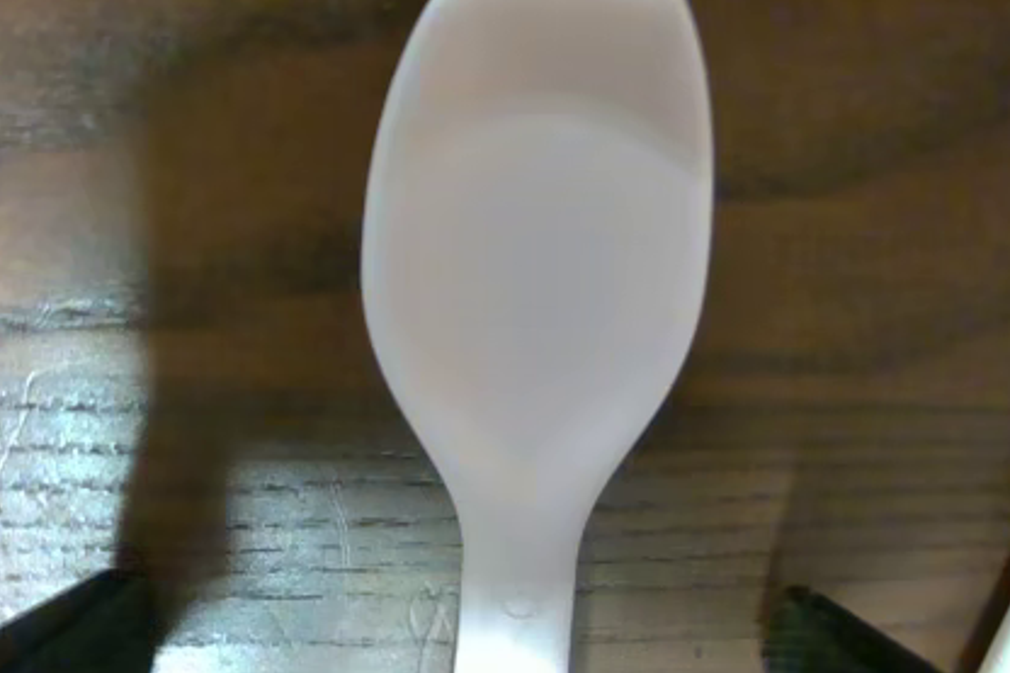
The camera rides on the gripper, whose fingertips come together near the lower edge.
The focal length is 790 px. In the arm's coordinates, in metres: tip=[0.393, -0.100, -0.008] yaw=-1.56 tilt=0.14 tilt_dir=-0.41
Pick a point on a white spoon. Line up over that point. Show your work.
White spoon: at (537, 232)
Where the gripper would land: (449, 628)
Error right in the image ≈ 0.009 m
Error up in the image ≈ 0.050 m
Image right, in the arm's axes = (cos(yaw), sin(yaw)) = (cos(-1.56), sin(-1.56)) = (0.011, -1.000)
Image up, in the arm's axes = (-sin(yaw), cos(yaw)) = (1.000, 0.011)
Move = error right * image right + error up * image up = 0.009 * (0.011, -1.000) + 0.050 * (1.000, 0.011) = (0.050, -0.008) m
Target = tip + move = (0.393, -0.100) + (0.050, -0.008) = (0.443, -0.108) m
Distance to move = sqrt(0.050^2 + (-0.008)^2) = 0.051 m
Lined up already (within 0.02 m)? 0.051 >= 0.02, so no
